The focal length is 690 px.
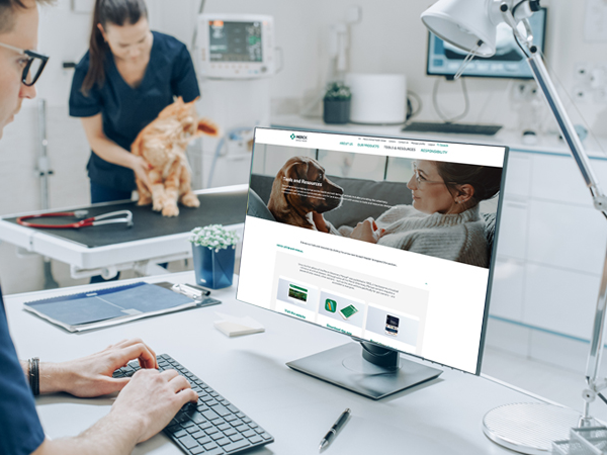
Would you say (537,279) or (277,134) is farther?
(537,279)

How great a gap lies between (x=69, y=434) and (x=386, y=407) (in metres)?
0.50

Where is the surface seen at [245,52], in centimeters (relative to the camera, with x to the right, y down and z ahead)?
(-28, -84, 331)

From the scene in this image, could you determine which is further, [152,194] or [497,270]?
[497,270]

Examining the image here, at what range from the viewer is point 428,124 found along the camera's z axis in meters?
3.72

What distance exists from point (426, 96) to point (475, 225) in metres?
3.24

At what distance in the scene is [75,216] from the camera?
2428mm

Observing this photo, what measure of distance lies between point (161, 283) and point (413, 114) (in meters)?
2.81

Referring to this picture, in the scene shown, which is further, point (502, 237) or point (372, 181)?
point (502, 237)

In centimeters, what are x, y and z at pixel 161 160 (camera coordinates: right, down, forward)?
(-53, -25, 255)

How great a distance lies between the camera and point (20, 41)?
33.2 inches

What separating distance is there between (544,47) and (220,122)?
1.69 m

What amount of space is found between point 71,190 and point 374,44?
6.74 ft

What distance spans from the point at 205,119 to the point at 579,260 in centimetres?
173

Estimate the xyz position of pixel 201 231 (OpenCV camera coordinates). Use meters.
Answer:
(-0.26, 0.01, 1.76)

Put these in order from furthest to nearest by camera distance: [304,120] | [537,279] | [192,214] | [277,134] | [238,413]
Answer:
[304,120] → [537,279] → [192,214] → [277,134] → [238,413]

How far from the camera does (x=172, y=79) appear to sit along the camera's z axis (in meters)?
2.78

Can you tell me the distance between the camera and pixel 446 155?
1111 mm

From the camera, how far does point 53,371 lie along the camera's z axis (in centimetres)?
113

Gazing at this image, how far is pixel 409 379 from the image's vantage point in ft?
4.05

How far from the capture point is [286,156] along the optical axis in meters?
1.32

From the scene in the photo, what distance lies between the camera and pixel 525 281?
3312 millimetres

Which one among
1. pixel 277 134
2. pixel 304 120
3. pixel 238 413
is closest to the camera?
pixel 238 413
